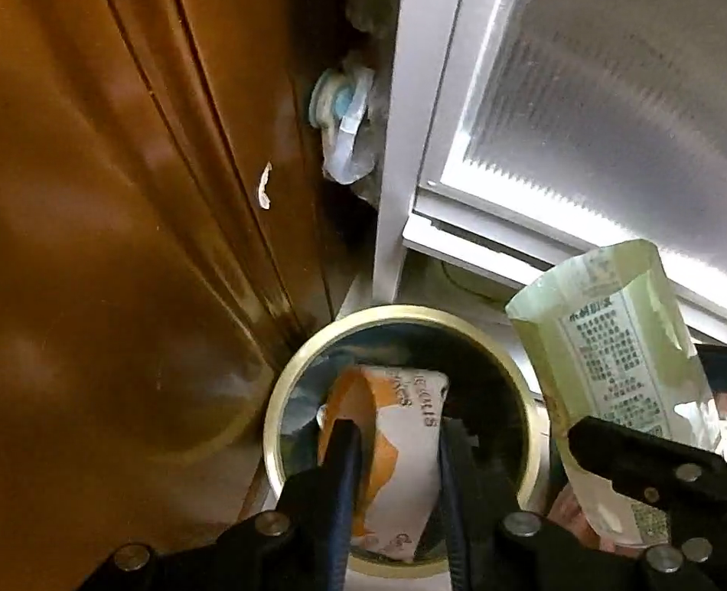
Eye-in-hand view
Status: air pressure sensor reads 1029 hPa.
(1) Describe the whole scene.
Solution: A round bin with a pale gold rim stands between a glossy brown wooden panel and a white-framed translucent panel, with an orange-and-white package inside it. Black gripper fingers reach in from the bottom, and another black gripper part at the right is by a pale green printed wrapper. Some clear plastic is tucked in the gap behind the wooden panel.
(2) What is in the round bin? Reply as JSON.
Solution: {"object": "orange-and-white package", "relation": "in", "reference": "round bin"}
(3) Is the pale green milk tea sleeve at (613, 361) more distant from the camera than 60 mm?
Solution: yes
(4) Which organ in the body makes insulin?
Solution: The pancreas
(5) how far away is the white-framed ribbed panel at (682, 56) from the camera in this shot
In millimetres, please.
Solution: about 111 mm
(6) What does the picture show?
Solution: Black grippers are working over a round bin, with an orange-and-white package in it and a pale green wrapper at the right.
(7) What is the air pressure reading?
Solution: 1029 hPa
